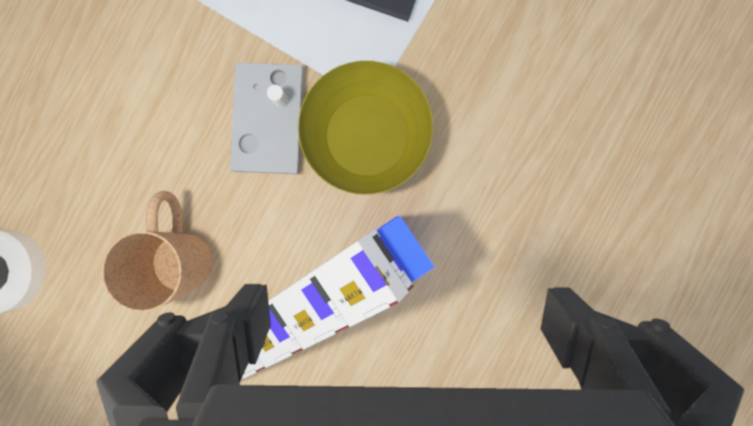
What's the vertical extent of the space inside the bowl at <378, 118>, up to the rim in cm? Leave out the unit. 3.9
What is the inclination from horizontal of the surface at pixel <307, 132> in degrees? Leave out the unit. 63
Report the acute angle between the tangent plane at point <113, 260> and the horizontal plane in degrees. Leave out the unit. 88
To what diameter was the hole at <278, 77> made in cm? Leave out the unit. 1.8
